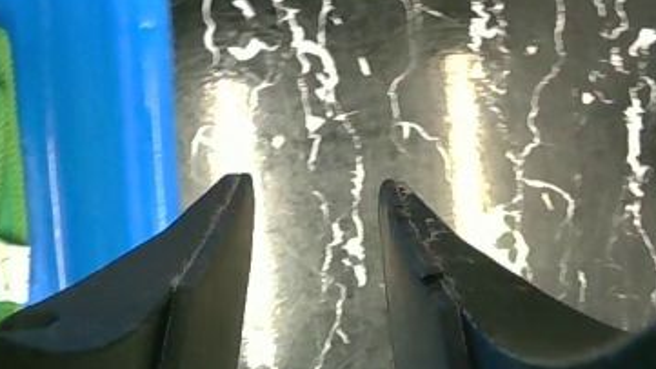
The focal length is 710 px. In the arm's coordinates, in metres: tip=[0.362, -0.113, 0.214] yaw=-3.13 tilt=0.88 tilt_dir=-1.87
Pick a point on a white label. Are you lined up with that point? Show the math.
White label: at (8, 280)
Spot straight below the gripper: (174, 126)
Offset right in the picture ≈ -0.073 m
Offset up in the picture ≈ -0.064 m
Picture right, in the arm's axes = (cos(yaw), sin(yaw)) = (cos(-3.13), sin(-3.13)) = (-1.000, -0.012)
Picture up, in the arm's axes = (-sin(yaw), cos(yaw)) = (0.012, -1.000)
Move = offset right × picture right + offset up × picture up = -0.073 × (-1.000, -0.012) + (-0.064) × (0.012, -1.000) = (0.072, 0.065) m
New position = tip + move = (0.362, -0.113) + (0.072, 0.065) = (0.434, -0.048) m
Distance to move = √(0.072² + 0.065²) = 0.097 m
Lined up (within 0.02 m)? 0.097 ≥ 0.02, so no
